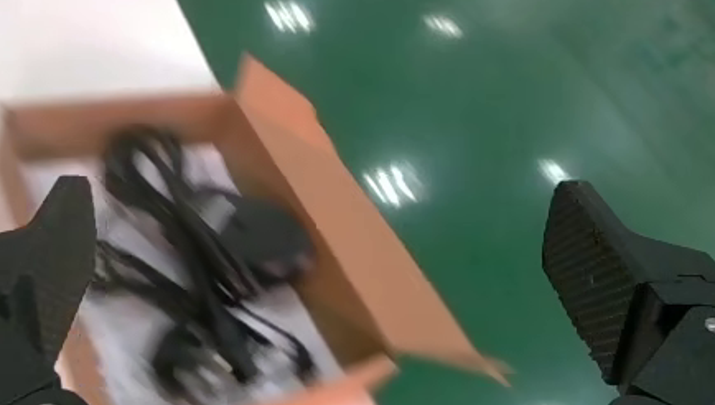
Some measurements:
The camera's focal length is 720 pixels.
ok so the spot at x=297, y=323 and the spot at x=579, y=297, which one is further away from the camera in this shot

spot at x=297, y=323

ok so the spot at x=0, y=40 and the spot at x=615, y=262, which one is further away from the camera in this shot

spot at x=0, y=40

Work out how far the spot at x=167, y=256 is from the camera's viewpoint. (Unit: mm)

462

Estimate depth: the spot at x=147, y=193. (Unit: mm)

479

